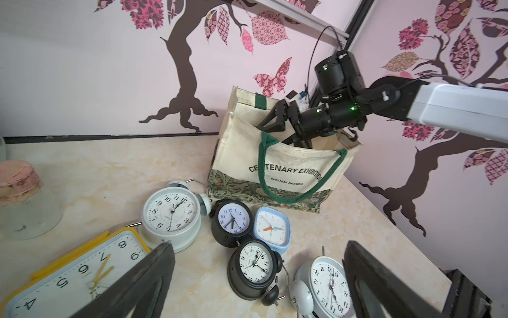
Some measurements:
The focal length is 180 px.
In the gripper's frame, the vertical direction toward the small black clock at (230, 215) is down.
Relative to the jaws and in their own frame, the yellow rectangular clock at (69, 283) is 11.0 inches left, 7.7 inches down and 3.6 inches forward.
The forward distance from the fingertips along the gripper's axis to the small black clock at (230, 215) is 9.3 inches.
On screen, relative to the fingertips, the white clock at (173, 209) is higher.
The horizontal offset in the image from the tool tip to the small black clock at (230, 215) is 2.3 inches left.
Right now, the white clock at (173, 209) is 12.2 inches from the gripper tips.
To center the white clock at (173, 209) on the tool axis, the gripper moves 6.5 inches left and 6.5 inches down.
